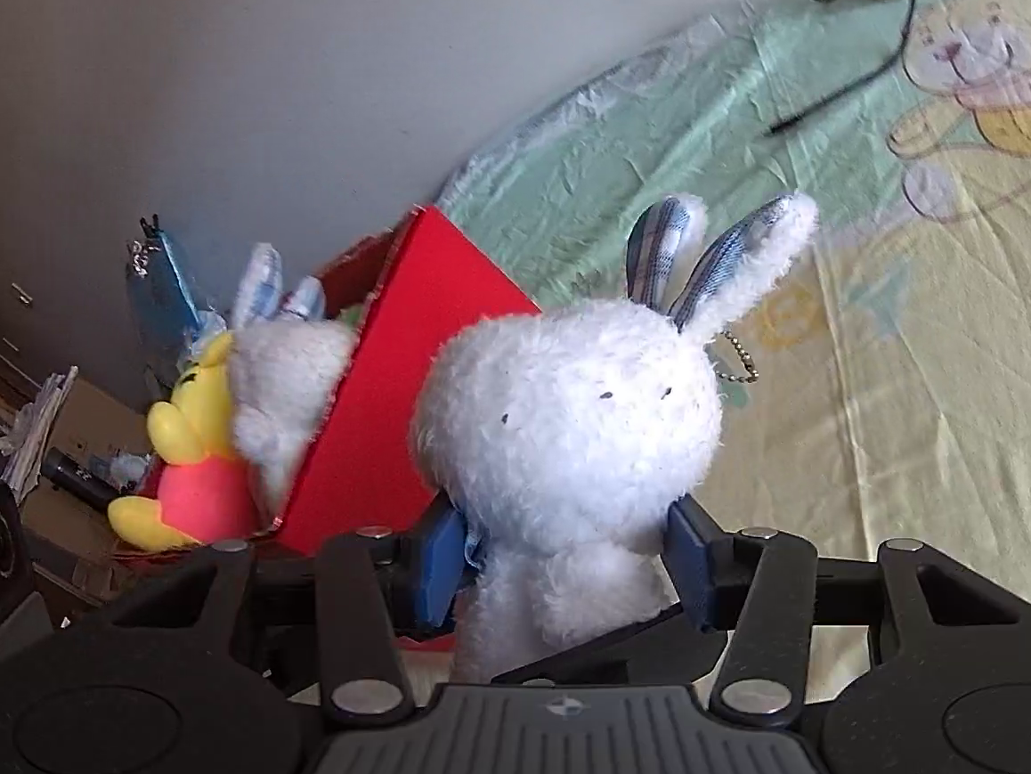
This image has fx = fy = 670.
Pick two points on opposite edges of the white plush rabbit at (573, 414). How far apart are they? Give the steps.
Actual size ≈ 5.9 cm
Edge pixels: (435, 360), (708, 467)
Apparent size = √((708 - 435)² + (467 - 360)²) = 293 px
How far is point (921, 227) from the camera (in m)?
0.276
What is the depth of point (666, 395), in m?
0.123
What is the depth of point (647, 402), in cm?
12.1
